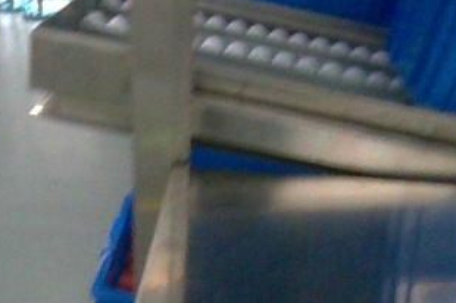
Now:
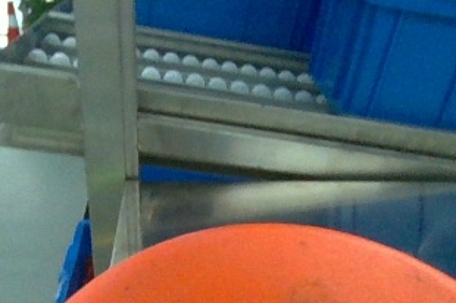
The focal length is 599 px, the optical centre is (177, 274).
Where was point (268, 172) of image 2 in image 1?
[328, 166]
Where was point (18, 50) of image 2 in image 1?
[74, 13]
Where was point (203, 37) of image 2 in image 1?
[273, 4]
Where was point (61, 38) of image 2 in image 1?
[121, 1]
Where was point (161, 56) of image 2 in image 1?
[225, 25]
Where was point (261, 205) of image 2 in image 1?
[317, 203]
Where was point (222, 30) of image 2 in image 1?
out of view
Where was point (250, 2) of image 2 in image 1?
out of view
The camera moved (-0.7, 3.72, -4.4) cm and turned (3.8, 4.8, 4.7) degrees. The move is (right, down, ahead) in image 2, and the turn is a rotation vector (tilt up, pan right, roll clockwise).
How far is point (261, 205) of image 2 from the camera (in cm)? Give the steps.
In image 1: (317, 203)
Lens distortion: small
Without the rotation = (317, 203) rotated by (-3.8, -4.8, -4.7) degrees = (260, 235)
Disparity in y = 235 - 205 = 30 px
Pixels from centre = 235 - 274 = -39 px
Depth = (focal length * move down - pixels from centre * move ahead) / disparity = (599 * 3.72 - (-39) * (-4.4)) / 30 = (2228.28 - 171.6) / 30 = 2056.68 / 30 = 68.6 cm
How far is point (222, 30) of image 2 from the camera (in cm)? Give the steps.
In image 1: out of view, so can't triangulate
Depth by eye ~ 120.5 cm
